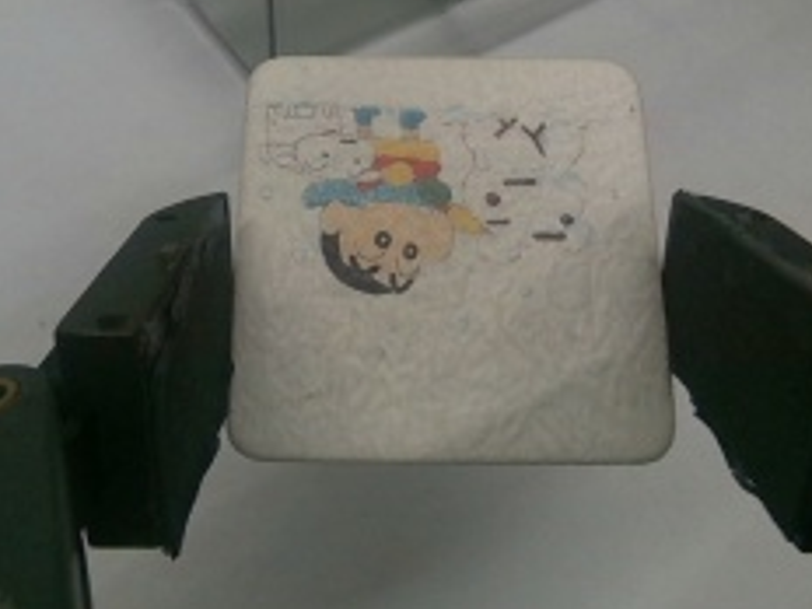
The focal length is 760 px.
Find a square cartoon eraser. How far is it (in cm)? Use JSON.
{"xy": [449, 320], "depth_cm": 8.8}
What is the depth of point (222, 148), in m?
0.188
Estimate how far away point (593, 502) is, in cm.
14.7
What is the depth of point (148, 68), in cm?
20.2
